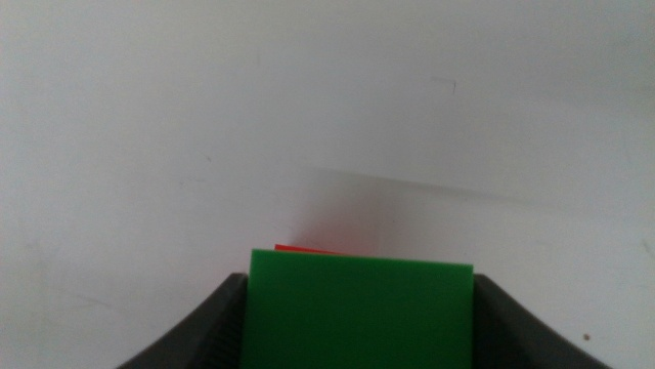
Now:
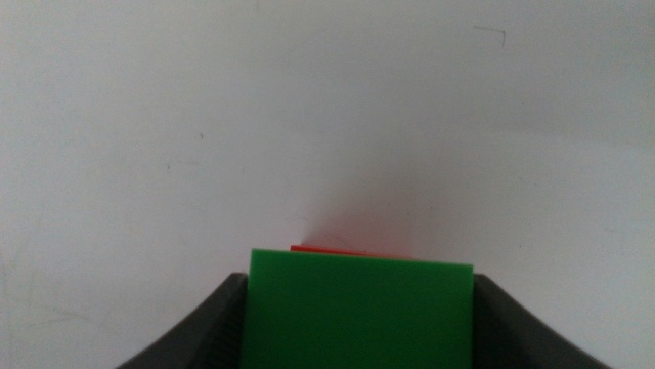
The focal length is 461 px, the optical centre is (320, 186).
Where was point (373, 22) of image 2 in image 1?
[350, 70]
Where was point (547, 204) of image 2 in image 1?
[486, 221]
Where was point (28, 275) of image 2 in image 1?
[61, 268]
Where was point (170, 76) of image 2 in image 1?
[184, 109]
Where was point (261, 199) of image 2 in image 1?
[255, 211]
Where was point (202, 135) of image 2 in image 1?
[208, 158]
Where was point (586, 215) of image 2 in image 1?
[518, 231]
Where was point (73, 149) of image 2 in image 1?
[102, 166]
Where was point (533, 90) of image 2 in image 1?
[478, 129]
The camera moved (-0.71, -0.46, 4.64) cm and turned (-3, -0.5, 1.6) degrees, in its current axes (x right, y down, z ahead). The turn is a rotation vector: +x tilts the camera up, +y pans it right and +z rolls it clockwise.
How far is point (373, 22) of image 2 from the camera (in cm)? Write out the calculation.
Same point in image 1: (350, 70)
Lens distortion: small
Without the rotation = (350, 70) rotated by (3, 0.5, -1.6) degrees = (351, 43)
Disparity in x = 351 - 373 = -22 px
Pixels from centre = 351 - 320 = 31 px
Depth = (focal length · move right - pixels from centre · move ahead) / disparity = (461 · (-0.71) - 31 · 4.64) / (-22) = (-327.31 - 143.84) / (-22) = -471.15 / (-22) = 21.4 cm
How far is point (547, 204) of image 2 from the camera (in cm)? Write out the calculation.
Same point in image 1: (486, 221)
Lens distortion: small
Without the rotation = (486, 221) rotated by (3, 0.5, -1.6) degrees = (491, 192)
Disparity in x = 491 - 547 = -56 px
Pixels from centre = 491 - 320 = 171 px
Depth = (focal length · move right - pixels from centre · move ahead) / disparity = (461 · (-0.71) - 171 · 4.64) / (-56) = (-327.31 - 793.44) / (-56) = -1120.75 / (-56) = 20.0 cm
